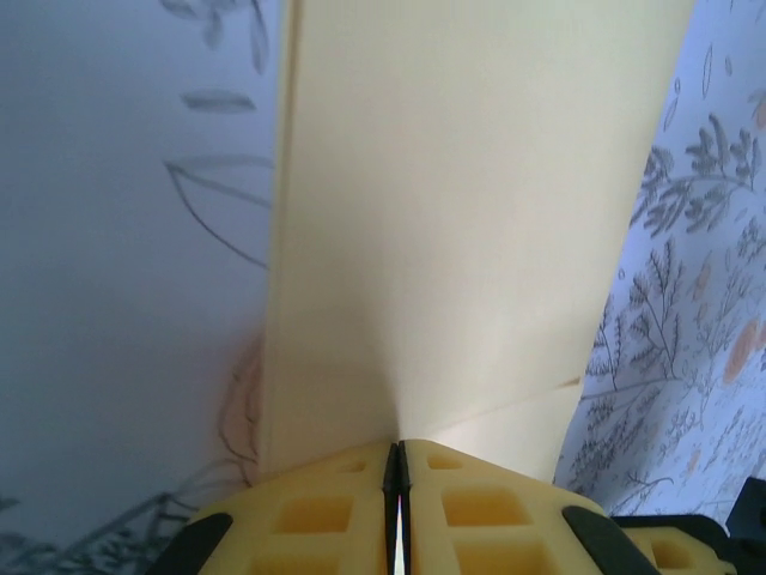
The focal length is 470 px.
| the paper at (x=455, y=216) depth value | 8.4 centimeters |
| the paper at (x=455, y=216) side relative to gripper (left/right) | Right |
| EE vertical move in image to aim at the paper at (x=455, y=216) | Up |
